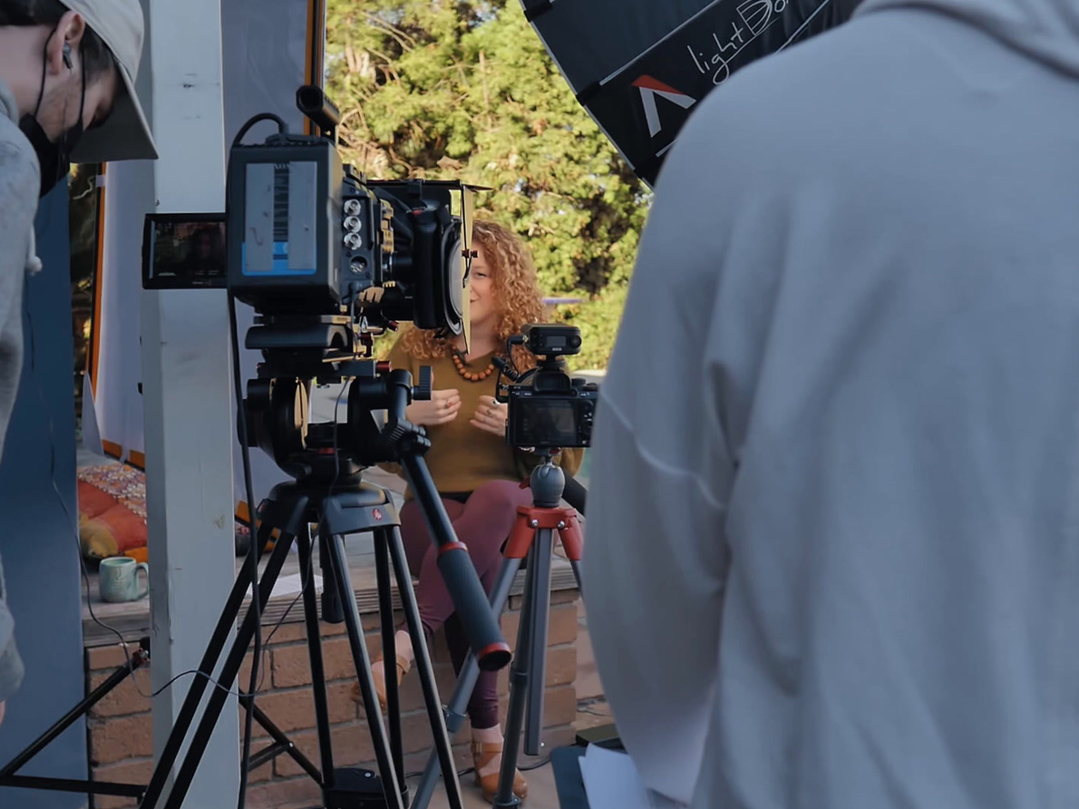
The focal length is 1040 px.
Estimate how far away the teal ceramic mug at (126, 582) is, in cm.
269.9
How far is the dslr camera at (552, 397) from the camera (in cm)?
223.8
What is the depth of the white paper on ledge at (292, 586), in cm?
290.2
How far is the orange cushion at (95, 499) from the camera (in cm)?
332.4
